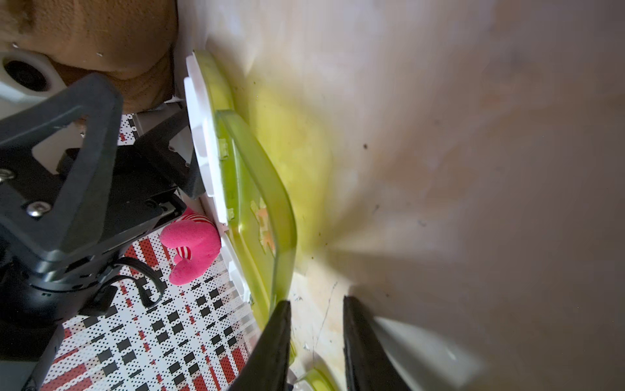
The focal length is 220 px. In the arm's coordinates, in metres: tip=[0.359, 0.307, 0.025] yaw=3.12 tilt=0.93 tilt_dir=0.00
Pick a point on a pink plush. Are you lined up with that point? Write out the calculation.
Pink plush: pixel (192, 235)
Going straight down, the gripper lands at: (340, 298)
Gap right in the image ~ -0.280 m
Gap up in the image ~ -0.124 m (measured parallel to the ground, though from here the point appears above the landing spot)
Image right, in the arm's axes = (cos(yaw), sin(yaw)) = (cos(3.12), sin(3.12)) = (-1.000, 0.022)
Image up, in the arm's axes = (-sin(yaw), cos(yaw)) = (-0.022, -1.000)
Move = gap right * image right + gap up * image up = -0.280 * (-1.000, 0.022) + (-0.124) * (-0.022, -1.000) = (0.283, 0.118) m
New position = tip + move = (0.359, 0.307) + (0.283, 0.118) = (0.642, 0.425) m
Length of the move = sqrt(0.283**2 + 0.118**2) = 0.307 m
Lined up (within 0.02 m)? 0.307 >= 0.02, so no
